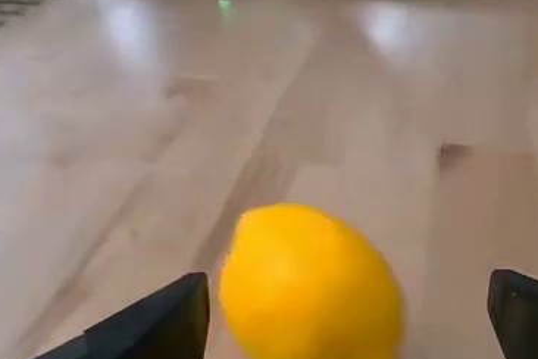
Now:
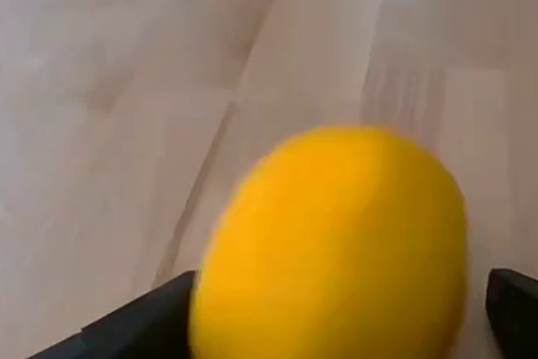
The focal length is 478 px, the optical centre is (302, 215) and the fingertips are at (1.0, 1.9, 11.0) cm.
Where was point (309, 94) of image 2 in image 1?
[204, 172]
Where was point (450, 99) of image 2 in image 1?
[296, 184]
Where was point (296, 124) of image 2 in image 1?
[189, 190]
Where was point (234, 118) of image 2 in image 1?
[149, 183]
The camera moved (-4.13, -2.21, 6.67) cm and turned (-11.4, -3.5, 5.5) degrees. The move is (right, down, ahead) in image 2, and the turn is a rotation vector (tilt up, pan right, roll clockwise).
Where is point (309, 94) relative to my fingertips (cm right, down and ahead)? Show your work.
In image 1: (204, 172)
Lens distortion: small
With the camera's turn undone = (204, 172) rotated by (11.4, 3.5, -5.5) degrees = (223, 83)
Shift in x = 223 - 309 = -86 px
Pixels from centre = 223 - 302 = -79 px
Depth = (focal length * move right - pixels from centre * move ahead) / shift = (478 * (-4.13) - (-79) * 6.67) / (-86) = (-1974.14 - (-526.93)) / (-86) = -1447.21 / (-86) = 16.8 cm
Right of the camera = (x - centre x) * depth / focal length = (309 - 302) * 16.8 / 478 = 0.2 cm
Down from the camera = (y - centre y) * depth / focal length = (94 - 215) * 16.8 / 478 = -4.3 cm
From the fingertips = (right, down, depth) - fingertips = (0.2, -4.3, 16.8) - (1.0, 1.9, 11.0) = (-0.8, -6.2, 5.8) cm
Between the fingers? no
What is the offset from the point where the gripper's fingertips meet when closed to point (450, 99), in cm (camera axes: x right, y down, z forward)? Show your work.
In image 1: (296, 184)
Lens distortion: small
With the camera's turn undone = (296, 184) rotated by (11.4, 3.5, -5.5) degrees = (318, 85)
Shift in x = 318 - 450 = -132 px
Pixels from centre = 318 - 302 = 16 px
Depth = (focal length * move right - pixels from centre * move ahead) / shift = (478 * (-4.13) - 16 * 6.67) / (-132) = (-1974.14 - 106.72) / (-132) = -2080.86 / (-132) = 15.8 cm
Right of the camera = (x - centre x) * depth / focal length = (450 - 302) * 15.8 / 478 = 4.9 cm
Down from the camera = (y - centre y) * depth / focal length = (99 - 215) * 15.8 / 478 = -3.8 cm
From the fingertips = (right, down, depth) - fingertips = (4.9, -3.8, 15.8) - (1.0, 1.9, 11.0) = (3.9, -5.7, 4.8) cm
Between the fingers? no
